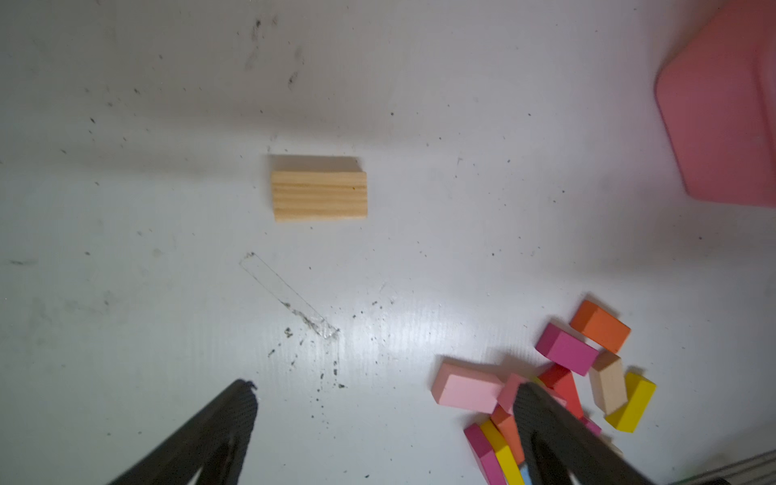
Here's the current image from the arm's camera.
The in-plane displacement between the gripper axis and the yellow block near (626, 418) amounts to 27cm to the right and 21cm down.
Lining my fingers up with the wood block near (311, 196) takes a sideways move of 5cm to the left.
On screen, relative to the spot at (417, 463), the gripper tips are higher.
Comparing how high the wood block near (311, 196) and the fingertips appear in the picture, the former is higher.
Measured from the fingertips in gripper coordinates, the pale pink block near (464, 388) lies 7cm to the right, 13cm down and 9cm forward.
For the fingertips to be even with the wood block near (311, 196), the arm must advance 10cm.
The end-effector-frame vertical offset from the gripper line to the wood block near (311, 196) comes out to 3cm up.
